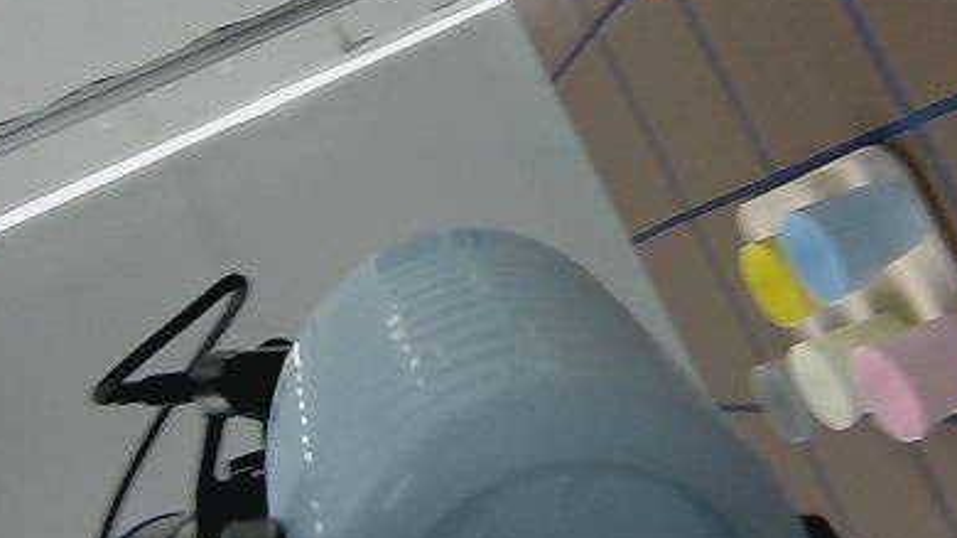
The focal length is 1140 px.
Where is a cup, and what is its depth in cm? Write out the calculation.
Location: (842, 239)
Opposite edges: (794, 266), (921, 203)
Size in the image = sqrt((921 - 794)**2 + (266 - 203)**2) = 142 px
Physical size ~ 10.3 cm
Depth = focal length * physical size / size in the image = 1140 * 10.3 / 142 = 82.7 cm
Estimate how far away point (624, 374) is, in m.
0.14
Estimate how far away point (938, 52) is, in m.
0.76
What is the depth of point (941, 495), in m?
1.03
